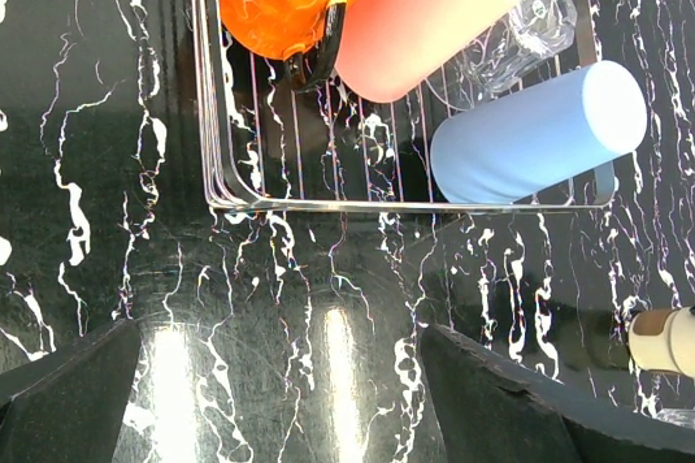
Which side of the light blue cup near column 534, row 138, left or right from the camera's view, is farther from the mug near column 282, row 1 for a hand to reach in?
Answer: right
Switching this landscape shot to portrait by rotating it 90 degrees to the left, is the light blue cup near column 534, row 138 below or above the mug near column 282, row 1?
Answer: above
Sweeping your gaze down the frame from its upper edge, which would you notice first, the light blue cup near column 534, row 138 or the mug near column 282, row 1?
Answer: the mug
